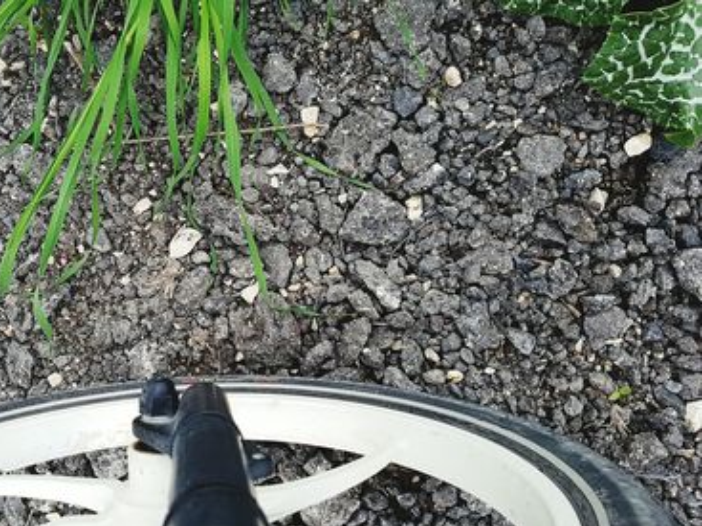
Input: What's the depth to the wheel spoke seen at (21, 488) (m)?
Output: Approximately 0.589 metres.
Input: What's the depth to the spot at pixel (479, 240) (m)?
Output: Approximately 0.632 metres.
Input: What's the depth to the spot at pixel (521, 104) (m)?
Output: Approximately 0.629 metres.
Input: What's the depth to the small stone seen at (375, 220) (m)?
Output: Approximately 0.640 metres.
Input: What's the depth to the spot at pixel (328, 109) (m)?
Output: Approximately 0.646 metres.
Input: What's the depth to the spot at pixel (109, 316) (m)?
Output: Approximately 0.664 metres.
